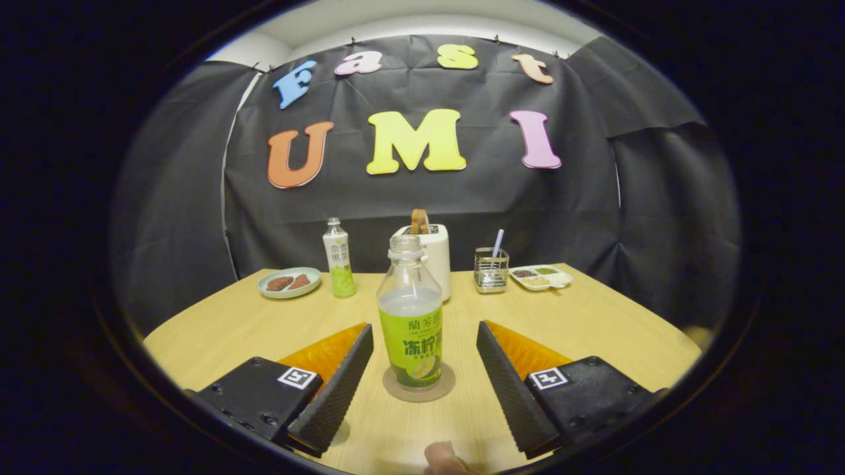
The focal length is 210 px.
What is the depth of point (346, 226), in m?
0.704
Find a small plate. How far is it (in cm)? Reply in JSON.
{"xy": [282, 294], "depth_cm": 43.1}
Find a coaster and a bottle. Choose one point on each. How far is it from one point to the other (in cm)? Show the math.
Coaster: pixel (414, 394), depth ≈ 20.1 cm
Bottle: pixel (409, 291), depth ≈ 18.5 cm
Difference across the image ≈ 17.4 cm
Depth difference = 20.1 - 18.5 = 1.6 cm
Distance = √(difference across the image² + depth difference²) = √(17.4² + 1.6²) = 17.5 cm
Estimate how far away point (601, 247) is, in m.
0.699
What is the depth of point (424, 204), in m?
0.700
